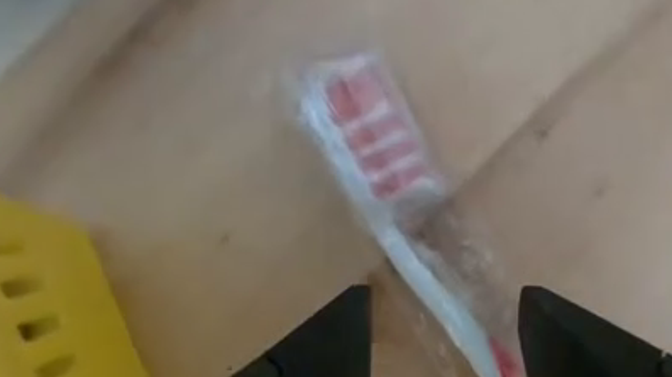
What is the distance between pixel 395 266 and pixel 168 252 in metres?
0.053

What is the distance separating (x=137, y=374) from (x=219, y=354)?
18mm

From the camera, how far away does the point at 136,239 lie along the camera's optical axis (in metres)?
0.132

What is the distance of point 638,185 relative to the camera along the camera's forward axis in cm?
12.2

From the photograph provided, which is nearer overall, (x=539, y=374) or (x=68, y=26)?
(x=539, y=374)

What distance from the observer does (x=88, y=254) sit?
0.423 feet

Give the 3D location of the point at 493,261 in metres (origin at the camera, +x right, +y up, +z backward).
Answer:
(0.037, -0.017, -0.124)

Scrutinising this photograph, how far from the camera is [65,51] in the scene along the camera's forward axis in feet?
0.442

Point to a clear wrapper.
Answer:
[391,196]

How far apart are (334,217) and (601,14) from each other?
79 millimetres

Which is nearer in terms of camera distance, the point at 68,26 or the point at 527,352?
the point at 527,352

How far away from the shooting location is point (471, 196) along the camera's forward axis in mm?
125

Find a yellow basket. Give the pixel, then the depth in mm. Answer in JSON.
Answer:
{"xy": [14, 316], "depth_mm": 88}

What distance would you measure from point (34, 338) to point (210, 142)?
0.056 metres

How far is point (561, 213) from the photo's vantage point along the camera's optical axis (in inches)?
4.86

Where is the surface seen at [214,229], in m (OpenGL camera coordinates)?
(-0.028, -0.010, -0.131)

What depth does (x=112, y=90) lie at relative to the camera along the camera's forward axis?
134mm

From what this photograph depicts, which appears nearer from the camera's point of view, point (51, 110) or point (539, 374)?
point (539, 374)

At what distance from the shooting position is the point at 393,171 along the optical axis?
0.384ft
